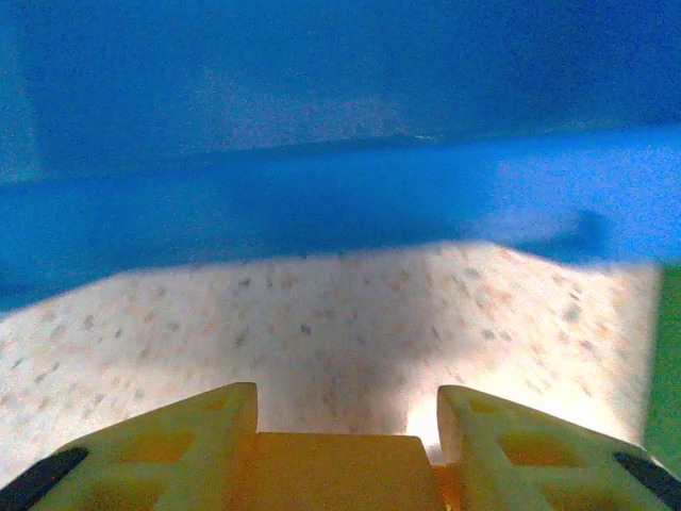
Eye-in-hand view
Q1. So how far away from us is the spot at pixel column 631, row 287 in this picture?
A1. roughly 10.5 centimeters

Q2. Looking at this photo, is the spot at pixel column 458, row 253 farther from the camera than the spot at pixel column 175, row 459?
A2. yes

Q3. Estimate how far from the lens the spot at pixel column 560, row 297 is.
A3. roughly 10.6 centimeters

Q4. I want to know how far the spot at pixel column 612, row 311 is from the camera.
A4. roughly 10.6 centimeters

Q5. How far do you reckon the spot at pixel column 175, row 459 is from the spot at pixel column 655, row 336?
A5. roughly 11.7 centimeters

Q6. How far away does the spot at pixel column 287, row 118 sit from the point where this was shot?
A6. roughly 9.7 centimeters

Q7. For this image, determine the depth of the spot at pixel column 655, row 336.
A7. roughly 10.6 centimeters

